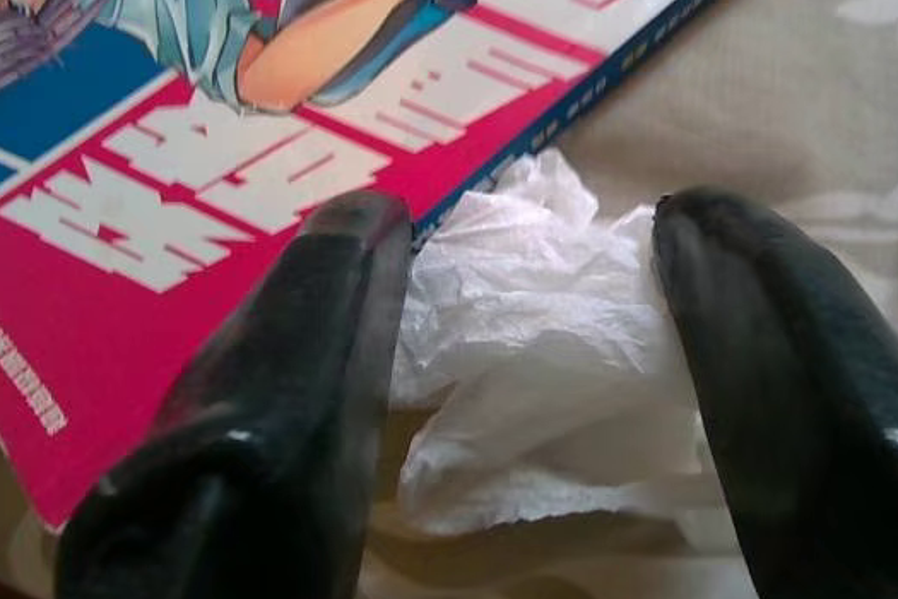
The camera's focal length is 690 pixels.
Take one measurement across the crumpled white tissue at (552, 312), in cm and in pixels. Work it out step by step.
Physical size ≈ 5.9 cm
Edge pixels: (542, 153), (566, 513)
Apparent size = √((566 - 542)² + (513 - 153)²) = 361 px
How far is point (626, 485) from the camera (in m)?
0.110
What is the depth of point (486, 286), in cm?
11.1
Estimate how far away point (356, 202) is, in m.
0.105
